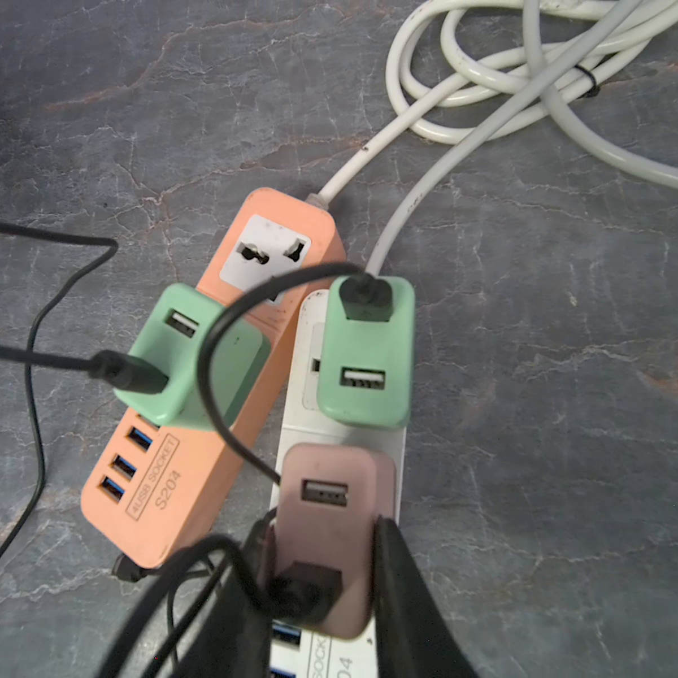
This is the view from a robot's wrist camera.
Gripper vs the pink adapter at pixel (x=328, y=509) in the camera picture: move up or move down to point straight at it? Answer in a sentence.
Aiming the end effector at the pink adapter at pixel (x=328, y=509) requires, in the camera image, a move up.

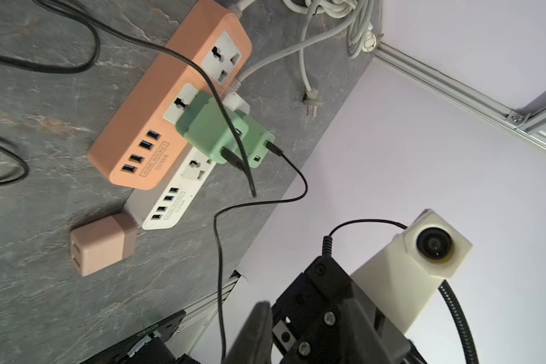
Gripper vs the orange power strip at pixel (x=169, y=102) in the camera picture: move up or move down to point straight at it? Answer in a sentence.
Aiming the end effector at the orange power strip at pixel (x=169, y=102) requires, in the camera image, a move up.

